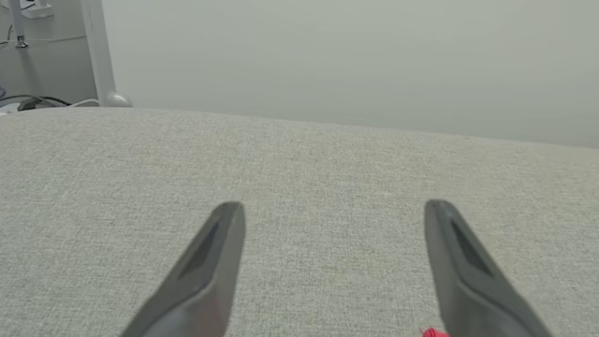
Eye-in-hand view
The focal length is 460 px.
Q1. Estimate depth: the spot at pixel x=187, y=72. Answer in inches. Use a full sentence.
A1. The spot at pixel x=187, y=72 lies at roughly 26.6 in from the camera.

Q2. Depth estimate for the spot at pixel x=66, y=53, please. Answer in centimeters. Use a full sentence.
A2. The spot at pixel x=66, y=53 is at a depth of 145.9 cm.

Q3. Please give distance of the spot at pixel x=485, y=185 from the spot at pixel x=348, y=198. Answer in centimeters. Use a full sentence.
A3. The straight-line distance between the spot at pixel x=485, y=185 and the spot at pixel x=348, y=198 is 11.6 cm.

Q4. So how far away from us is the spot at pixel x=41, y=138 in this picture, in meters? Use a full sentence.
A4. Looking through the camera, the spot at pixel x=41, y=138 is about 0.390 m away.

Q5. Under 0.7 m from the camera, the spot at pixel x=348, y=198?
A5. Yep

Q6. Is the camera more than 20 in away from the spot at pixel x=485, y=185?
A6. Nope

